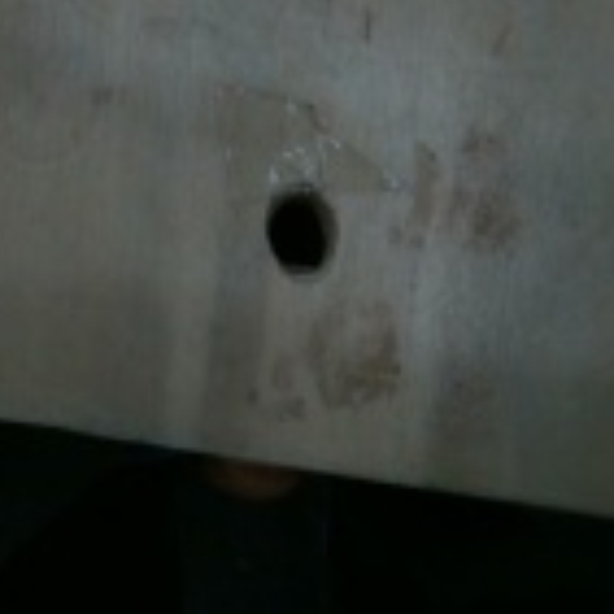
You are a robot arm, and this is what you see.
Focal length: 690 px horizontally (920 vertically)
**Estimate the camera's range to point (568, 211). Reply in plain English.**
91 mm or so.

**Quick one: depth of point (241, 180)? Reply in plain English.**
I'd estimate 84 mm.

**What's the z-distance of point (41, 63) from the camera? Reply in plain English.**
About 80 mm from the camera.

**How far away does point (180, 293) sit from the point where this was shot? Reply in plain English.**
It's 83 mm away.

**Need depth of point (611, 298) from the camera. Reply in plain English.**
Approximately 92 mm.

**What is the distance between the camera and point (581, 372)? Reply in plain English.**
It's roughly 92 mm from the lens.

